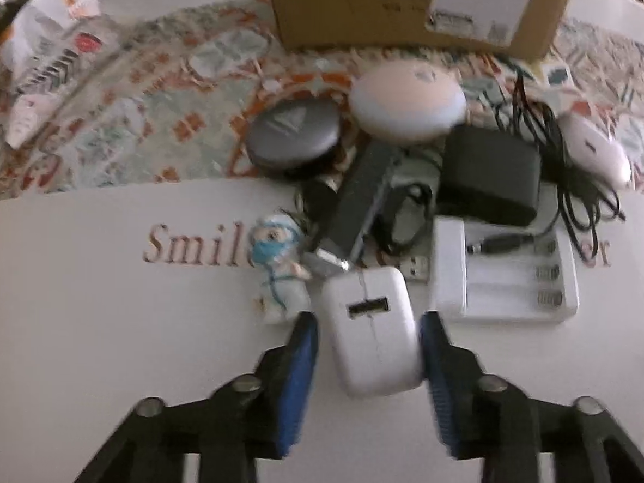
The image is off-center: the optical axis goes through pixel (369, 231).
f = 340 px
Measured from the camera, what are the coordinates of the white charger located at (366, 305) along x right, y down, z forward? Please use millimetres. (0, 23, 113)
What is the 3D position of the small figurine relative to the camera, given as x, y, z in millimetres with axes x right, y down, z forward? (-40, 0, 144)
